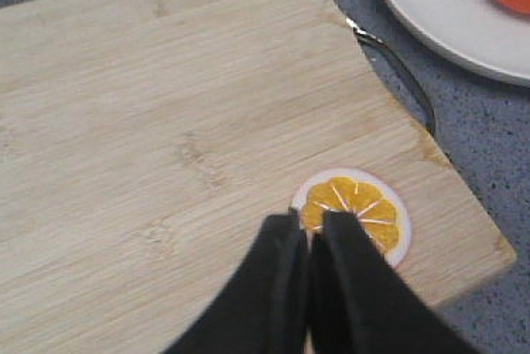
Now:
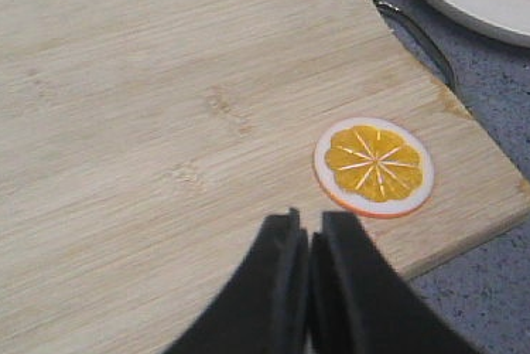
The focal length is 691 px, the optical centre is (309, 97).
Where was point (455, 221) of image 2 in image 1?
[431, 284]
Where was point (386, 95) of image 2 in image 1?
[365, 141]
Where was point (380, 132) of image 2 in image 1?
[358, 185]
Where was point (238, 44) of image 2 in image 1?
[213, 83]
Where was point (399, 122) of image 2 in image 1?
[377, 172]
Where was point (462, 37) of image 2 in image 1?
[445, 68]
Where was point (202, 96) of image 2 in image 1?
[175, 144]
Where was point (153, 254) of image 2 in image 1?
[122, 325]
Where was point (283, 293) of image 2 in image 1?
on the gripper
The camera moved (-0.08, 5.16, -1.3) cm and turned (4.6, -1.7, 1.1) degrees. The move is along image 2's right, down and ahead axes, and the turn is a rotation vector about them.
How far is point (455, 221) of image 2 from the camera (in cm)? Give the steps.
Match in image 1: (431, 284)
Lens distortion: small
With the camera's turn undone = (431, 284) rotated by (-4.6, 1.7, -1.1) degrees = (460, 344)
Shift in y = 344 - 221 = 123 px
Pixels from centre = 344 - 97 = 247 px
Depth = (focal length · move down - pixels from centre · move ahead) / shift = (691 · 5.16 - 247 · (-1.3)) / 123 = (3565.56 - (-321.1)) / 123 = 3886.66 / 123 = 31.6 cm
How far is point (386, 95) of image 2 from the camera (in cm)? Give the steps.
Match in image 1: (365, 141)
Lens distortion: small
With the camera's turn undone = (365, 141) rotated by (-4.6, 1.7, -1.1) degrees = (388, 196)
Shift in y = 196 - 95 = 101 px
Pixels from centre = 196 - 97 = 99 px
Depth = (focal length · move down - pixels from centre · move ahead) / shift = (691 · 5.16 - 99 · (-1.3)) / 101 = (3565.56 - (-128.7)) / 101 = 3694.26 / 101 = 36.6 cm
